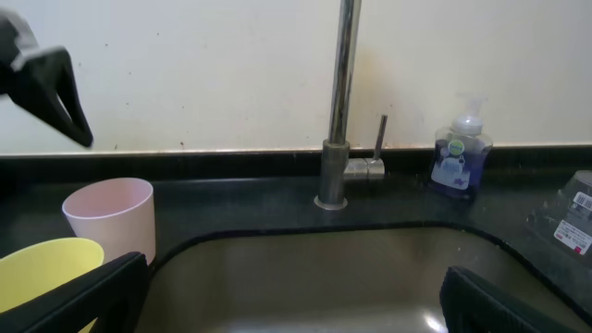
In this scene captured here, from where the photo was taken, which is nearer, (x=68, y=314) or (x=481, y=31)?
(x=68, y=314)

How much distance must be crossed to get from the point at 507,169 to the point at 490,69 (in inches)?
7.45

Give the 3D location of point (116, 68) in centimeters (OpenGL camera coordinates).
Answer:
(-25.4, 14.3, -42.8)

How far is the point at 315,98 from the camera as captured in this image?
0.48m

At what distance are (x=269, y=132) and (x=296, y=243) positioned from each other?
194mm

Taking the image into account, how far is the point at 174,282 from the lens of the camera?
1.107ft

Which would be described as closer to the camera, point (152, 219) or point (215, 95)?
point (152, 219)

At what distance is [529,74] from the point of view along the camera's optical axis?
513 millimetres

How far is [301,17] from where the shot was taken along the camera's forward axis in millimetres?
430

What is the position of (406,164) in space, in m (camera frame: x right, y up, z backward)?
(0.193, 0.009, -0.522)

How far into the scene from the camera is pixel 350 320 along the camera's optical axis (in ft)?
1.34

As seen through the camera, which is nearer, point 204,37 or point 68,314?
point 68,314

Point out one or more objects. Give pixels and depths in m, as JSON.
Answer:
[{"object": "soap bottle", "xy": [460, 154], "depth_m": 0.453}, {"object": "pink cup", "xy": [112, 219], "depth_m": 0.270}, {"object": "faucet", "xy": [342, 111], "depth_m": 0.388}, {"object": "yellow cup", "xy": [45, 271], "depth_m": 0.236}]

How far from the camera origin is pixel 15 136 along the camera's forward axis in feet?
1.47

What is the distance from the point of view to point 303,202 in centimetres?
44.2

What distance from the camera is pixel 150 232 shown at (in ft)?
1.02

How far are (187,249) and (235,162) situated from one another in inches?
6.93

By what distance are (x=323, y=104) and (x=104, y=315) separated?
443mm
